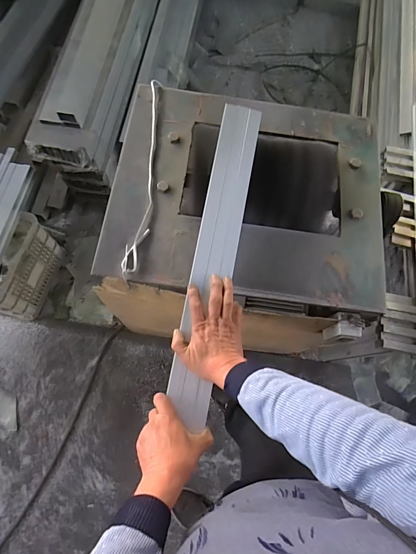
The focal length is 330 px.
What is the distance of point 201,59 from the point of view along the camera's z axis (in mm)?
2028

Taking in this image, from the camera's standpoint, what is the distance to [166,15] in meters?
1.698

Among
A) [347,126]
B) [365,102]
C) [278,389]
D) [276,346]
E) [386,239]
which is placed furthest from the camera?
[365,102]

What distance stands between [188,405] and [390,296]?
690 mm

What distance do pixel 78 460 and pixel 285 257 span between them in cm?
114.8

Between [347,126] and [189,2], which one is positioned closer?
[347,126]

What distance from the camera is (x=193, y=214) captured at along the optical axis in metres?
0.718

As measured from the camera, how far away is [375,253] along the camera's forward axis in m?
0.720

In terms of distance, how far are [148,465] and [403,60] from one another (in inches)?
105.00

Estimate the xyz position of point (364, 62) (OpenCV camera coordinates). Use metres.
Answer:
(1.051, -1.441, 2.195)

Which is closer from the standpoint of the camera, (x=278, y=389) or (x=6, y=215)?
(x=278, y=389)

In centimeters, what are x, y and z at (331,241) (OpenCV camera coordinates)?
(27.7, -8.0, 73.3)

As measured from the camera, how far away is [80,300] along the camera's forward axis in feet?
4.643

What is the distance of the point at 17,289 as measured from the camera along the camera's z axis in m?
1.228

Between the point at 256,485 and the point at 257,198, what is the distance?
543 millimetres

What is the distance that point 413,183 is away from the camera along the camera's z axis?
1096 mm

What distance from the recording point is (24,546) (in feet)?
3.840

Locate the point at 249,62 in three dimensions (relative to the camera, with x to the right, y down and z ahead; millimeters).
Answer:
(264, -1357, 2067)

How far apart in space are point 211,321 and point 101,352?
957mm

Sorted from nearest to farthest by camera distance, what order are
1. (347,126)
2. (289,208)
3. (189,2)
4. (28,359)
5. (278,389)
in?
(278,389), (289,208), (347,126), (28,359), (189,2)

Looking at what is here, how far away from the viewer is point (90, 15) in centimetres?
125.6

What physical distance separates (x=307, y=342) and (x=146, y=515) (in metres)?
0.805

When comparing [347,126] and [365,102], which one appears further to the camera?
[365,102]
